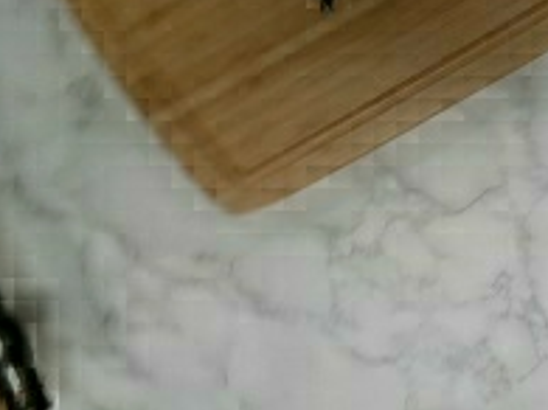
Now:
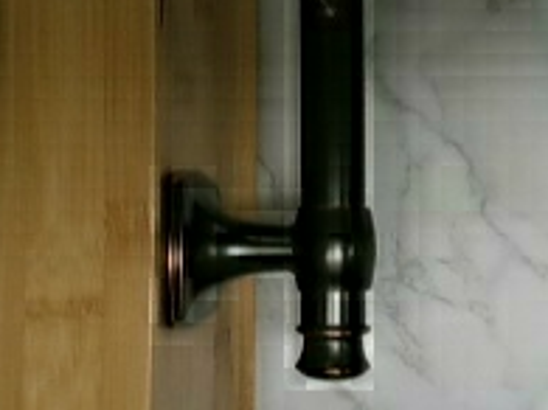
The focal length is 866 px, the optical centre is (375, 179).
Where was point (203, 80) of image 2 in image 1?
out of view
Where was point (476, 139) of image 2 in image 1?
[116, 214]
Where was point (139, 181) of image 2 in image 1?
out of view
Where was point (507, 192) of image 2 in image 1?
[150, 240]
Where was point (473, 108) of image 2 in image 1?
[106, 195]
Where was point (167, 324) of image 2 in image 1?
out of view
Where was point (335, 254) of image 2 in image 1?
out of view
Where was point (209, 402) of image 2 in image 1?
out of view
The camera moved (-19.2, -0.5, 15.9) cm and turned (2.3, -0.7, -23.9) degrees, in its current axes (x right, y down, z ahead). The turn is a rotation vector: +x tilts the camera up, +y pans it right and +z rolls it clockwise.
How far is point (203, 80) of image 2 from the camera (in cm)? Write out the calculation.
In image 1: out of view, so can't triangulate
Estimated depth ≈ 30.9 cm
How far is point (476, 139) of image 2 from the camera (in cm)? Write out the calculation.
In image 1: (116, 214)
Lens distortion: small
Corrected for the turn = (116, 214) rotated by (-2.3, 0.7, 23.9) degrees = (128, 142)
Disparity in x = 128 - 476 = -348 px
Pixels from centre = 128 - 375 = -247 px
Depth = (focal length * move right - pixels from centre * move ahead) / disparity = (866 * (-19.2) - (-247) * 15.9) / (-348) = (-16627.2 - (-3927.3)) / (-348) = -12699.9 / (-348) = 36.5 cm
